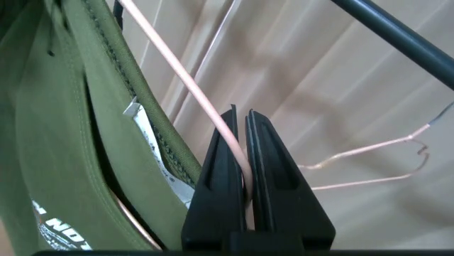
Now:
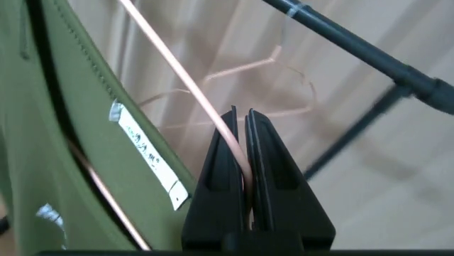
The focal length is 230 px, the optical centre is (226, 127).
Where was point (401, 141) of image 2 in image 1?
out of view
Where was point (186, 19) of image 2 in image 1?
[273, 49]
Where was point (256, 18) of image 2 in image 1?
[356, 62]
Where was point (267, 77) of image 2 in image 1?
[350, 125]
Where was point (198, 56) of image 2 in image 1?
[275, 89]
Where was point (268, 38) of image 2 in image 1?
[364, 86]
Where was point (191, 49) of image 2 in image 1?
[269, 80]
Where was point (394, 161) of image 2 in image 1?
out of view
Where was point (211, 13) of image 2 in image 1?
[304, 48]
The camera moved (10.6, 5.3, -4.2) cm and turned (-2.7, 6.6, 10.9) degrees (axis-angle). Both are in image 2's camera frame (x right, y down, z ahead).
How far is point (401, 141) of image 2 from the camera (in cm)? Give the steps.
Match in image 1: out of view, so can't triangulate
Depth by eye ~ 58.5 cm
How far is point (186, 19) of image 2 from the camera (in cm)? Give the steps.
Match in image 1: (273, 49)
Lens distortion: small
Without the rotation = (273, 49) rotated by (2.7, -6.6, -10.9) degrees = (230, 33)
Shift in x = 230 - 186 = 44 px
Pixels from centre = 230 - 226 = 4 px
Depth = (focal length * move right - pixels from centre * move ahead) / shift = (230 * 10.6 - 4 * (-4.2)) / 44 = (2438 - (-16.8)) / 44 = 2454.8 / 44 = 55.8 cm
